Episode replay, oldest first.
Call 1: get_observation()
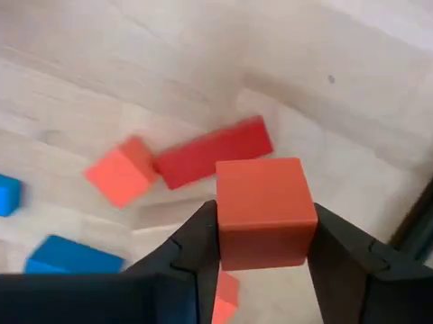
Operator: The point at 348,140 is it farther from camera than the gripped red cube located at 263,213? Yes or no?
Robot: Yes.
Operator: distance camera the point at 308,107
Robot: 18.9 centimeters.
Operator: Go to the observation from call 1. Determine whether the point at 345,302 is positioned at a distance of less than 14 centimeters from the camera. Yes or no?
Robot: Yes.
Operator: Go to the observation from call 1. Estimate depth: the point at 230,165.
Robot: 10.5 centimeters.
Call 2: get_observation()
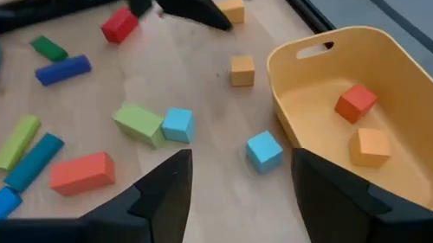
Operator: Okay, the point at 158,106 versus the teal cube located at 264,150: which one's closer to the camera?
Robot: The teal cube located at 264,150.
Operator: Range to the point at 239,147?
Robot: 33.8 centimeters.
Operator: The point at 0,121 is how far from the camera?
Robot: 39.2 centimeters.
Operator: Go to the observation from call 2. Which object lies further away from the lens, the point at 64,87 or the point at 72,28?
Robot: The point at 72,28.
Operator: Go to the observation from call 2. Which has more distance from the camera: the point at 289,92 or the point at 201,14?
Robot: The point at 289,92.
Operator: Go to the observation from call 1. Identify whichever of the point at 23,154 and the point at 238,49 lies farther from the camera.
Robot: The point at 23,154.
